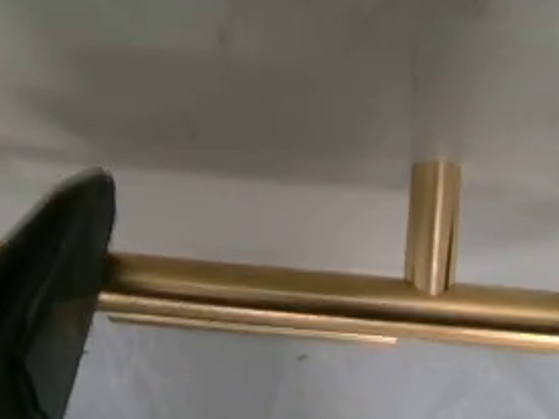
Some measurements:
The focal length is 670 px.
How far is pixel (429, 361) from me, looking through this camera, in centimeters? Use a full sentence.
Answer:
The distance between the lens and pixel (429, 361) is 52.8 cm.
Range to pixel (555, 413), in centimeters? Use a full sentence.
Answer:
Looking through the camera, pixel (555, 413) is about 51.9 cm away.
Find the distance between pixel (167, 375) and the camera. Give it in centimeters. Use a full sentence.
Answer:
The depth of pixel (167, 375) is 53.3 cm.
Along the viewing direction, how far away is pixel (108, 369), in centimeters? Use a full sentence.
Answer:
Measured from the camera, pixel (108, 369) is 53.3 cm away.
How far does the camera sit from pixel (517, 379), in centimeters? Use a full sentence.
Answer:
The distance between the camera and pixel (517, 379) comes out to 52.6 cm.
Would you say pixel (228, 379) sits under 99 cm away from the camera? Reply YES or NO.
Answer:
YES
